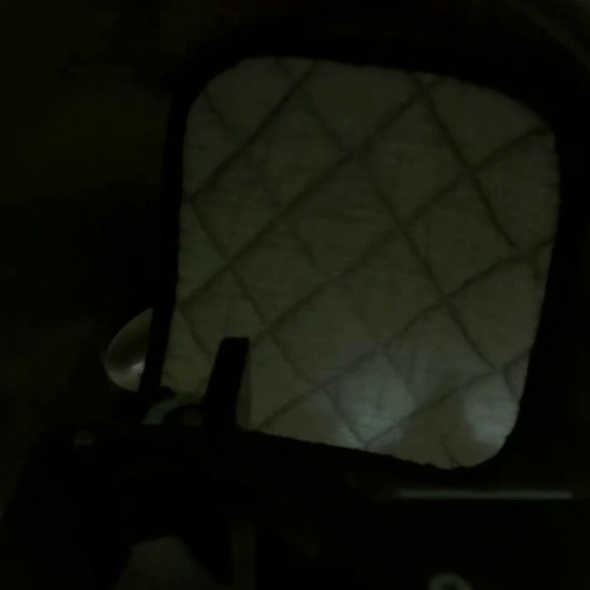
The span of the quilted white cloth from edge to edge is 5 inches.
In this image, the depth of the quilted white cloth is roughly 9 inches.
